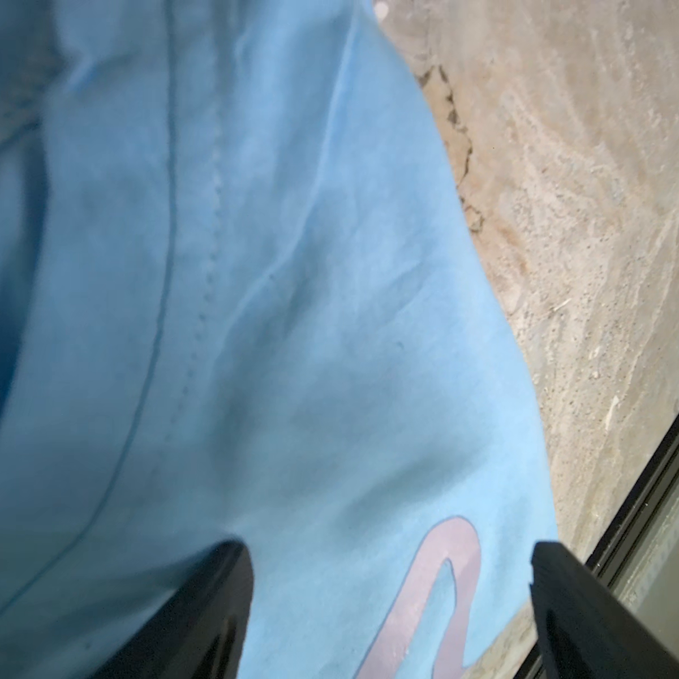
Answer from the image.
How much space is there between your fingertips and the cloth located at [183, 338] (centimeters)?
6.9
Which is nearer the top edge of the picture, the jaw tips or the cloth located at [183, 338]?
the cloth located at [183, 338]
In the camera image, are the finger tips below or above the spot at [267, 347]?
below
